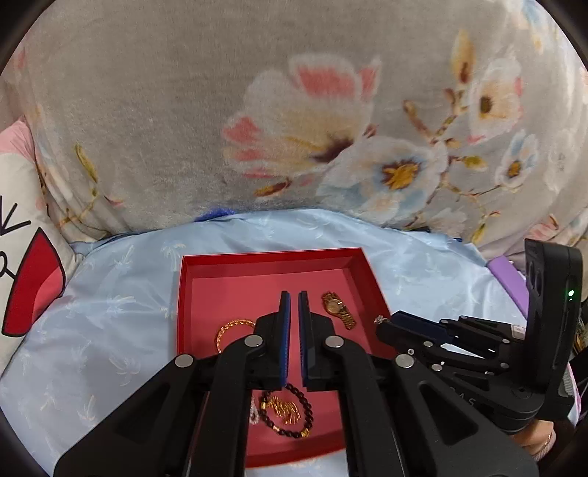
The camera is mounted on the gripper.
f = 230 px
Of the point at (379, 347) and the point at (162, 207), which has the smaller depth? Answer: The point at (379, 347)
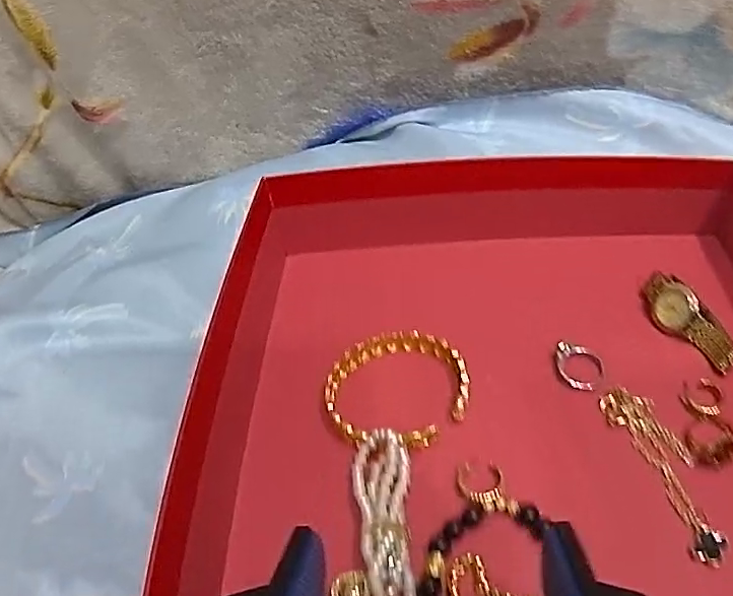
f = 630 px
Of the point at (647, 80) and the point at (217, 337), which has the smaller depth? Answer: The point at (217, 337)
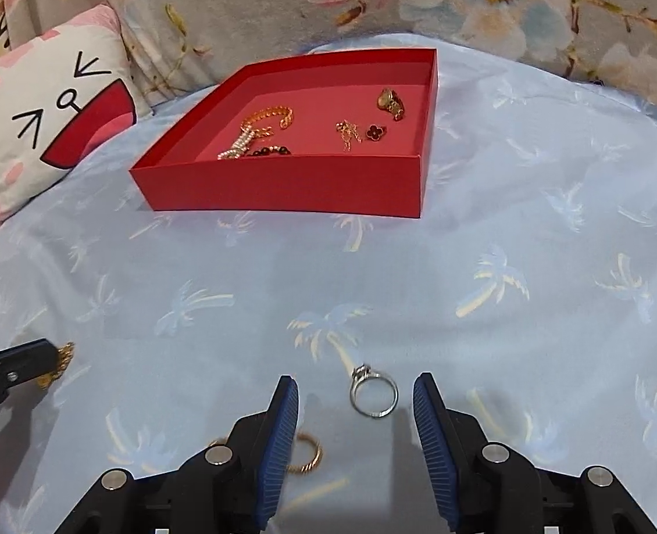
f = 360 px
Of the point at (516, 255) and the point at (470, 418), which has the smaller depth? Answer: The point at (470, 418)
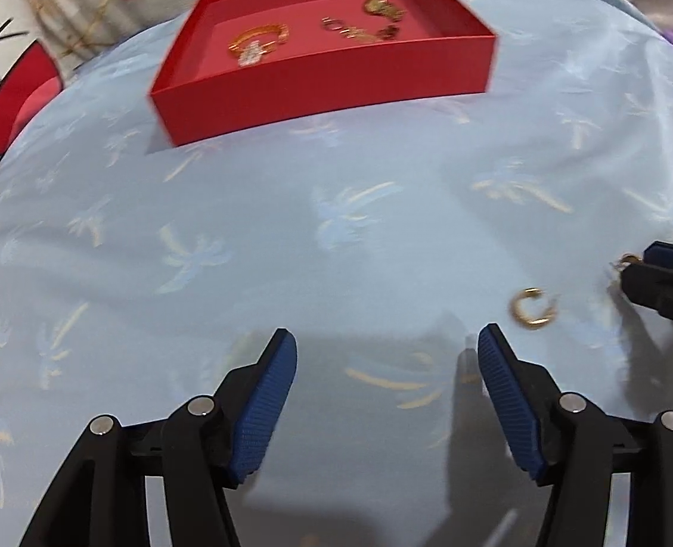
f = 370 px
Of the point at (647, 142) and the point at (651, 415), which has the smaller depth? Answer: The point at (651, 415)
